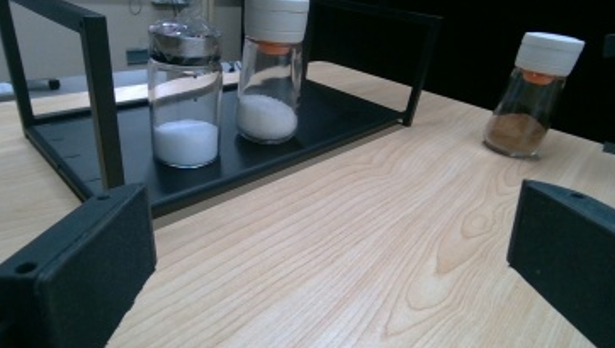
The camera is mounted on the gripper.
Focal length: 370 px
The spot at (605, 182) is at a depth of 43.2 centimeters.
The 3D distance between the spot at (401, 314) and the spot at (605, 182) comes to 36.7 centimeters.
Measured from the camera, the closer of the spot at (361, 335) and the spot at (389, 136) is the spot at (361, 335).
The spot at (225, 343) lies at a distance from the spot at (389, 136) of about 35.4 centimeters.
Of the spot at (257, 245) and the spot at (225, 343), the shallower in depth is the spot at (225, 343).
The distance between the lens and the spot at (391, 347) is 19.1 centimeters.
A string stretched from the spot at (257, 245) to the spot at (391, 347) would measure 10.3 centimeters.
